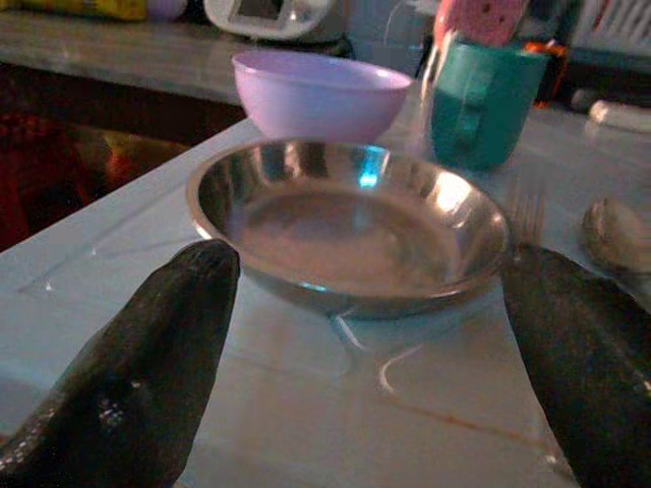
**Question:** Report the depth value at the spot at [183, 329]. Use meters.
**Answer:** Roughly 0.068 meters.

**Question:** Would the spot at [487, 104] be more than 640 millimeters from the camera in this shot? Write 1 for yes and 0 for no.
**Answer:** 0

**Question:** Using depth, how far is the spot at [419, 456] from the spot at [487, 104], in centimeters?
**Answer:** They're about 23.9 centimeters apart.

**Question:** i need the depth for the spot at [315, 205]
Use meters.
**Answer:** I'd estimate 0.232 meters.

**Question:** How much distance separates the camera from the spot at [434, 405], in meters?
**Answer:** It's roughly 0.131 meters from the lens.

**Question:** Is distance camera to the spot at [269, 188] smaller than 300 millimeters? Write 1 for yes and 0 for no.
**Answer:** 1

